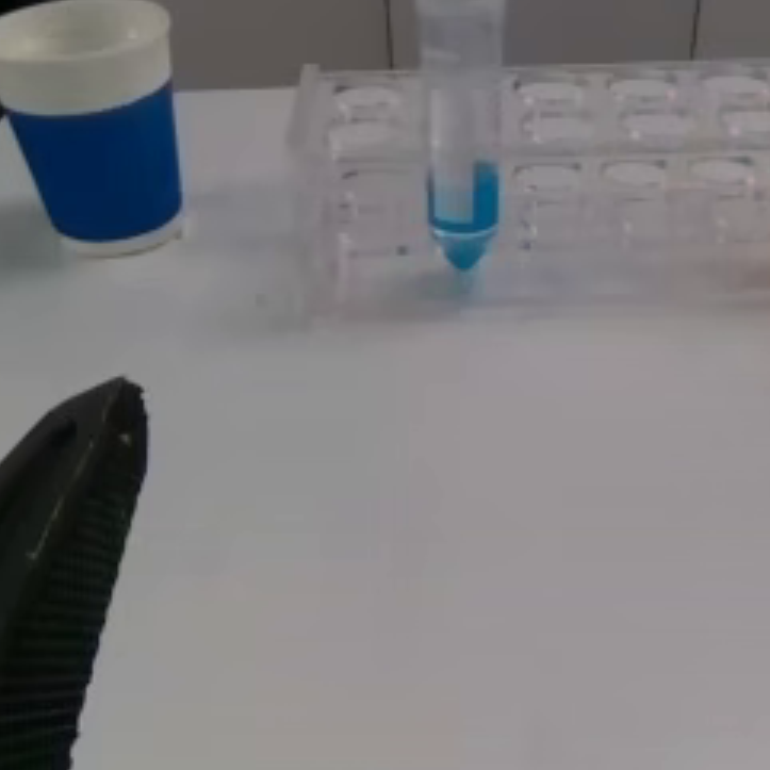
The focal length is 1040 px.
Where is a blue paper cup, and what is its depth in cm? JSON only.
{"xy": [87, 87], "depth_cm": 40.4}
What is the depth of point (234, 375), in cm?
38.9
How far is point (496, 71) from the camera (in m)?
0.37
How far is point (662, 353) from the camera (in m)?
0.39
